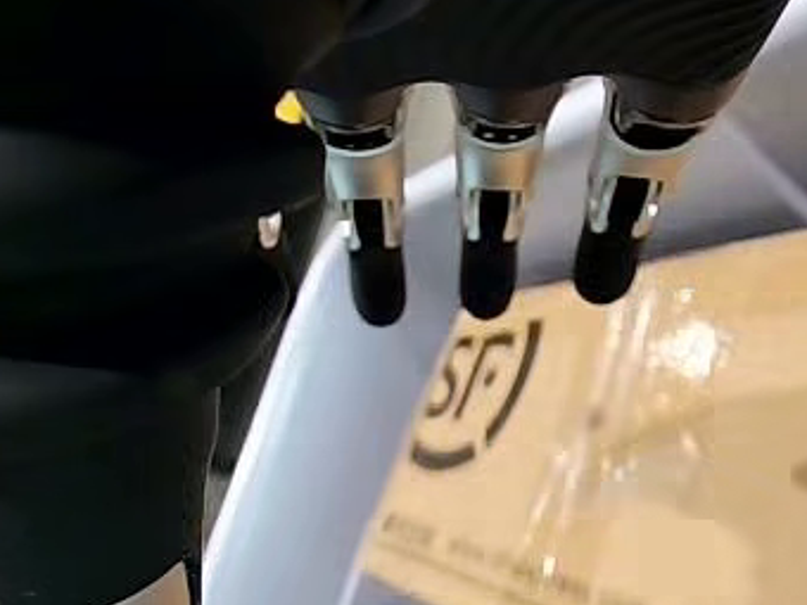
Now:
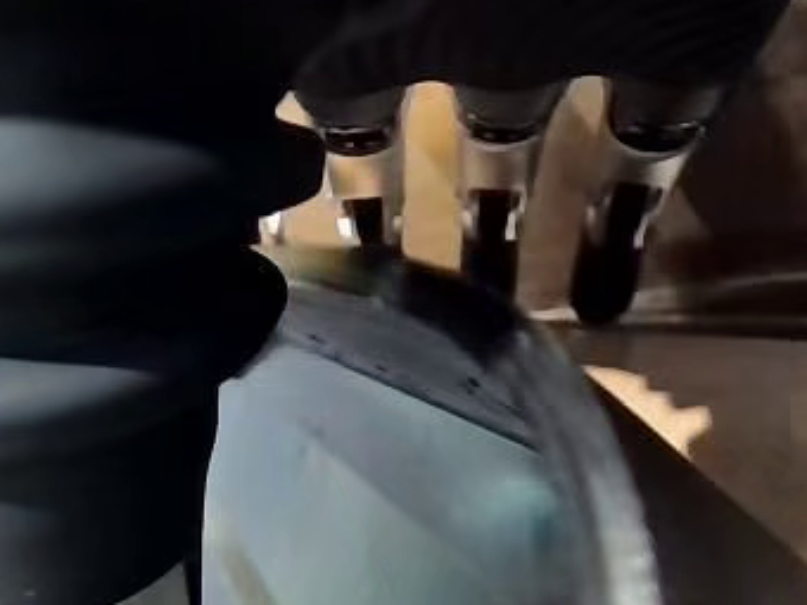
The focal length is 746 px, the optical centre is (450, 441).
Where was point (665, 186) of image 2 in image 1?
on the gripper
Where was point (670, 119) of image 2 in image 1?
on the gripper
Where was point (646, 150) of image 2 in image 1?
on the gripper
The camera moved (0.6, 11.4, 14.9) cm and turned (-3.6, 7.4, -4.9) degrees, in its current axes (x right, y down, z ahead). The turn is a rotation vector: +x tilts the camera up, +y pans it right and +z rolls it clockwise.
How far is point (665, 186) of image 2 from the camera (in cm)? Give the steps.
Same point in image 1: it moves with the camera, so can't triangulate
Estimated depth ≈ 12.2 cm
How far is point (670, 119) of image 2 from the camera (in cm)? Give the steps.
Same point in image 1: it moves with the camera, so can't triangulate
Estimated depth ≈ 10.0 cm
